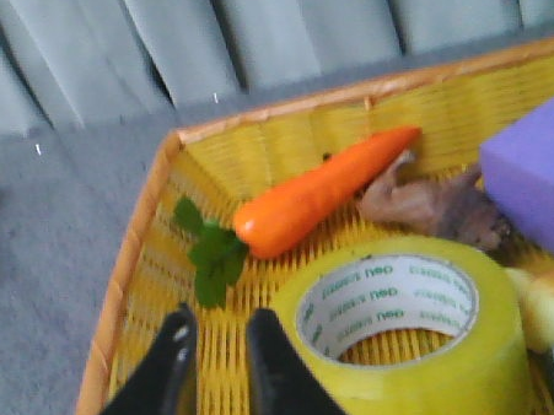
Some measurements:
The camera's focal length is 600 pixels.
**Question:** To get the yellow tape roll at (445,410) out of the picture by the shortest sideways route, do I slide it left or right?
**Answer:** Right.

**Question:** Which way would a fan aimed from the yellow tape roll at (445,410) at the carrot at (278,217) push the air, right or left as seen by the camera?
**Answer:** Left.

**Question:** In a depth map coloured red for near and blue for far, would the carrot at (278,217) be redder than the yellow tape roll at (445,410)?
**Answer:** No.

